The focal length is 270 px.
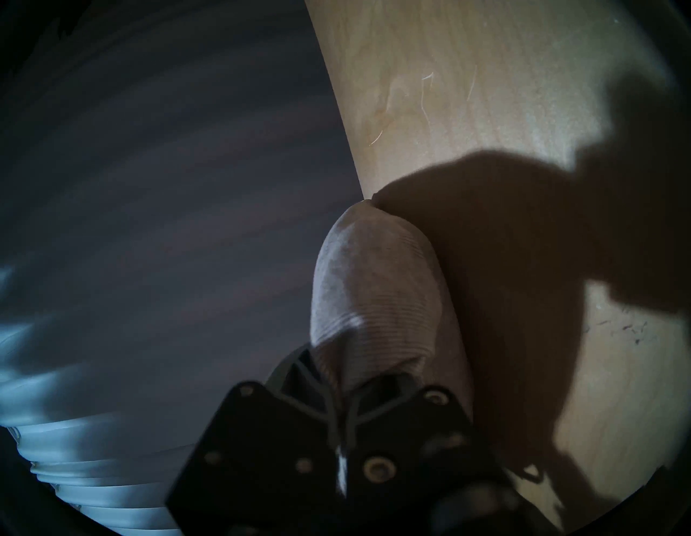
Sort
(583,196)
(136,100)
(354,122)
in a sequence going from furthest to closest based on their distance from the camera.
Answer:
(136,100)
(354,122)
(583,196)

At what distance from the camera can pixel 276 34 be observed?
669 mm

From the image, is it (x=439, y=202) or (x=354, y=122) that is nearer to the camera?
(x=439, y=202)

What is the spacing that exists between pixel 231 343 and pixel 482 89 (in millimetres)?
917

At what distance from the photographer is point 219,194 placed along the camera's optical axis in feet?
2.421

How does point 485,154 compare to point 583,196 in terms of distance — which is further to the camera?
point 485,154

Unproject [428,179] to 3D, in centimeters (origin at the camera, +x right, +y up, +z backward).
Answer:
(6.2, 6.3, -18.4)

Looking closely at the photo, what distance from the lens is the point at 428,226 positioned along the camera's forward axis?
0.676ft

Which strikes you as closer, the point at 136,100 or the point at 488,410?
the point at 488,410

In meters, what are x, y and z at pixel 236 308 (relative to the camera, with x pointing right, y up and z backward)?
(-0.337, -0.135, -0.826)

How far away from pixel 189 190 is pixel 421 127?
74.5 centimetres

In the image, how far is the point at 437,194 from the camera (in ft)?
0.592

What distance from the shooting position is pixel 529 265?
4.86 inches

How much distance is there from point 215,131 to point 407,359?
2.712 feet

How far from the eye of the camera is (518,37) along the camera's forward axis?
8.1 cm

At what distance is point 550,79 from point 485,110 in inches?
1.51

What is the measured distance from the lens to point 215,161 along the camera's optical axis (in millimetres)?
715

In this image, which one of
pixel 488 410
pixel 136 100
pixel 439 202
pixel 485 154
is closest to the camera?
pixel 485 154

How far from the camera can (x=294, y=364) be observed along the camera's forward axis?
9.3cm

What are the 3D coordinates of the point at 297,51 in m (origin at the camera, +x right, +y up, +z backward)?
(-0.132, 0.632, -0.694)

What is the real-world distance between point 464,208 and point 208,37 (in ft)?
2.990

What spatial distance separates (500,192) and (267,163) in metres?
0.738

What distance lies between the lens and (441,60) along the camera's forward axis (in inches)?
4.98
